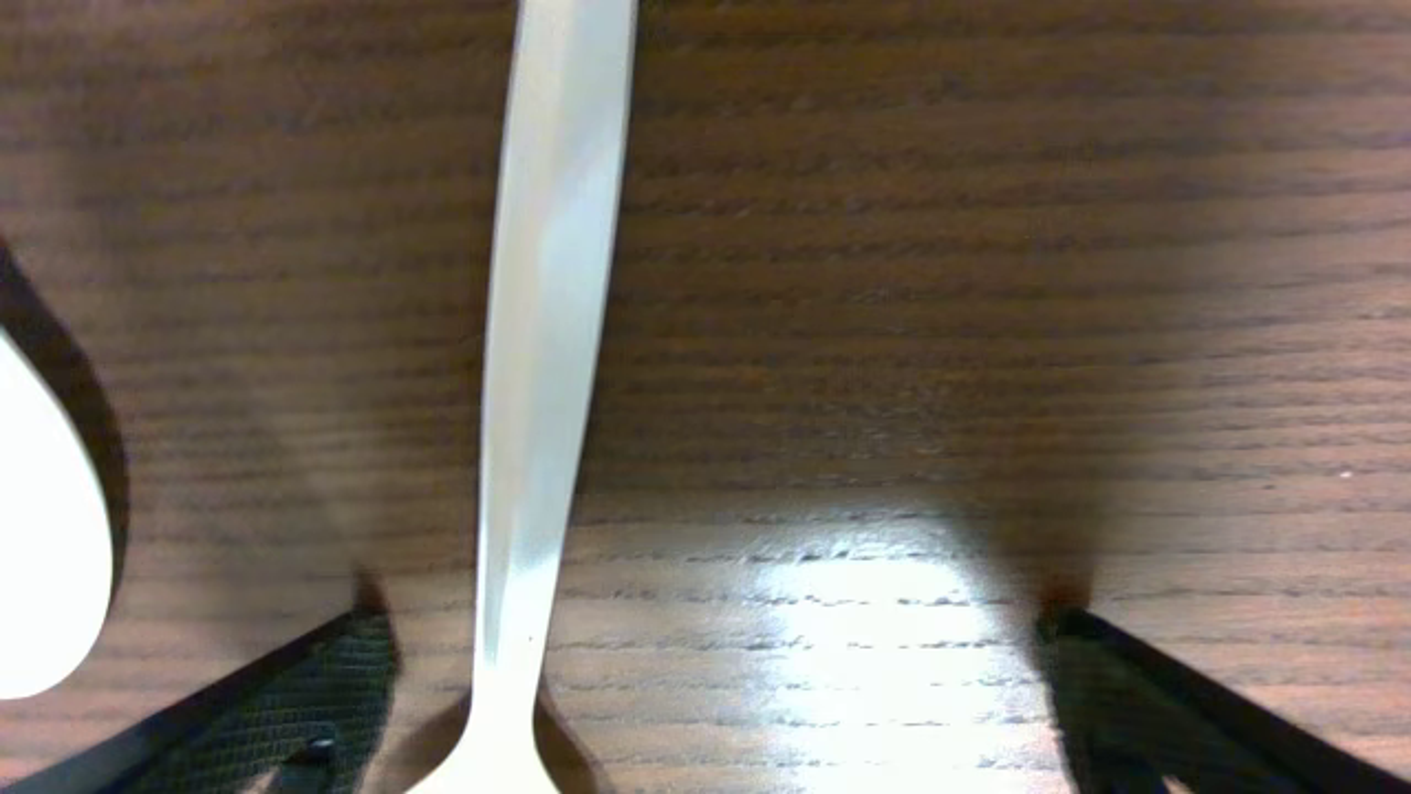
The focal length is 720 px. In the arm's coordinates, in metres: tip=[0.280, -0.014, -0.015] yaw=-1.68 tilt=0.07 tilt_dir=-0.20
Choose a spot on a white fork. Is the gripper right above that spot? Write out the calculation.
White fork: pixel (565, 124)
Going straight down, the gripper lands at: (704, 651)
Error right in the picture ≈ -0.014 m
Error up in the picture ≈ 0.066 m
Picture right, in the arm's axes = (cos(yaw), sin(yaw)) = (cos(-1.68), sin(-1.68)) = (-0.109, -0.994)
Picture up, in the arm's axes = (-sin(yaw), cos(yaw)) = (0.994, -0.109)
Move = error right × picture right + error up × picture up = -0.014 × (-0.109, -0.994) + 0.066 × (0.994, -0.109) = (0.067, 0.007) m
New position = tip + move = (0.280, -0.014) + (0.067, 0.007) = (0.347, -0.007) m
Distance to move = √(0.067² + 0.007²) = 0.067 m
Lined up (within 0.02 m)? 0.067 ≥ 0.02, so no
